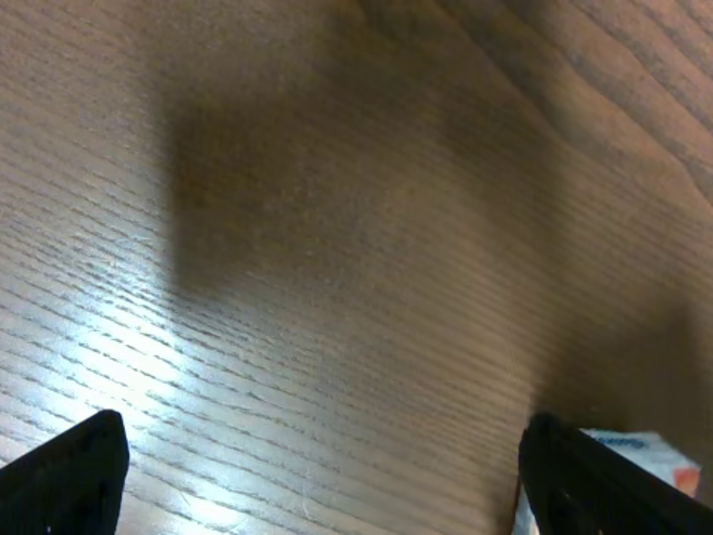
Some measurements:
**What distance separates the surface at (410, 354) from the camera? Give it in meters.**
The camera is 0.175 m from the surface at (410, 354).

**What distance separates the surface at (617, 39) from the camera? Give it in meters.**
The camera is 0.170 m from the surface at (617, 39).

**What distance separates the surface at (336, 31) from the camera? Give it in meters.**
The camera is 0.149 m from the surface at (336, 31).

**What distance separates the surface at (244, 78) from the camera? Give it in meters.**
The camera is 0.145 m from the surface at (244, 78).

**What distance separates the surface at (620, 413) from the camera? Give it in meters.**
The camera is 0.202 m from the surface at (620, 413).

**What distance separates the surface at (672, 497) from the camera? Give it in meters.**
The camera is 0.065 m from the surface at (672, 497).

